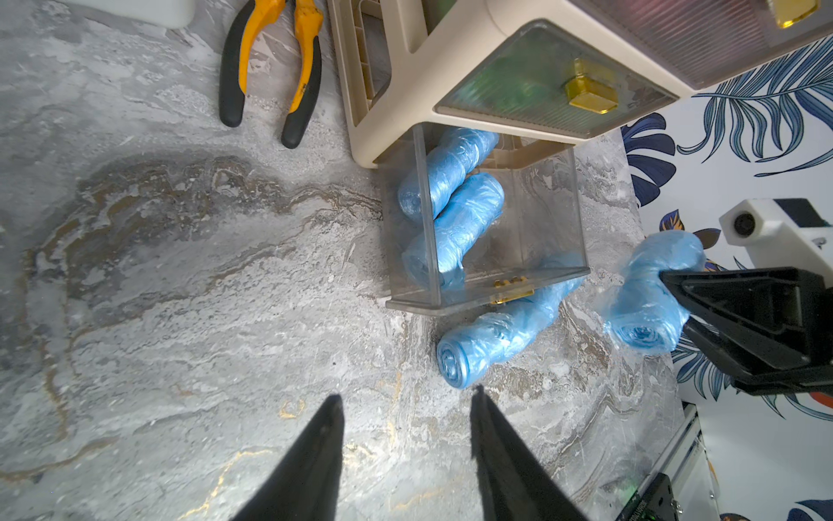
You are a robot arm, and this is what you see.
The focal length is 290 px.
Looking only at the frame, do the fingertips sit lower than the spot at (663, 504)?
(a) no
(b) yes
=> (a) no
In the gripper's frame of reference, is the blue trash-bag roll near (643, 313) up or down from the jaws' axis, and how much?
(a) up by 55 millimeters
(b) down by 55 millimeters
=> (b) down by 55 millimeters
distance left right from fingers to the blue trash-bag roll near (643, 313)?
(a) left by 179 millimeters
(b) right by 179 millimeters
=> (b) right by 179 millimeters
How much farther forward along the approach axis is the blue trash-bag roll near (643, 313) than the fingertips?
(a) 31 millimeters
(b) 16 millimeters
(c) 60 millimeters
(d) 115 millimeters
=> (d) 115 millimeters
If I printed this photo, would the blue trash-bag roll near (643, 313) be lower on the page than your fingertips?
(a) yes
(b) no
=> (b) no
